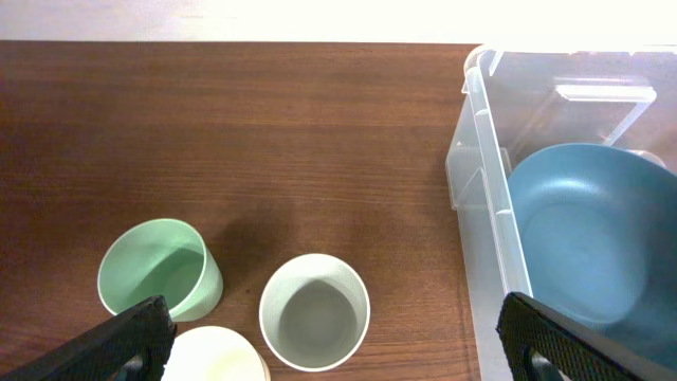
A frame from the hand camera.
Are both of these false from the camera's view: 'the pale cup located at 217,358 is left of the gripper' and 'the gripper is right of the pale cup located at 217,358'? no
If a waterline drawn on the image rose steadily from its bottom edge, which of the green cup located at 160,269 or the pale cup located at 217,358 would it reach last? the green cup
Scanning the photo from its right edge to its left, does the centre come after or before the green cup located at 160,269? before
